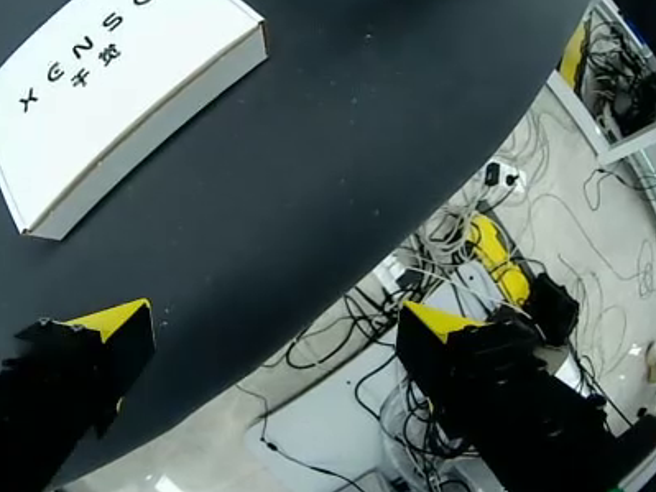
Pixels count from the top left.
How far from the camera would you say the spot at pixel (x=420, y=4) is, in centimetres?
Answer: 22.2 cm.
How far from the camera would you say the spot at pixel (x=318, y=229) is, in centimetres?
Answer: 20.3 cm.
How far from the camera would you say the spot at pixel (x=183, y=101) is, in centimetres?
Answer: 17.6 cm.
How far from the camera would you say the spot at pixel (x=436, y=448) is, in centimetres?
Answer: 82.2 cm.
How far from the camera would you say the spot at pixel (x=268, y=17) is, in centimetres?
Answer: 20.9 cm.
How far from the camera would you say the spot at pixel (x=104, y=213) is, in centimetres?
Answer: 18.9 cm.
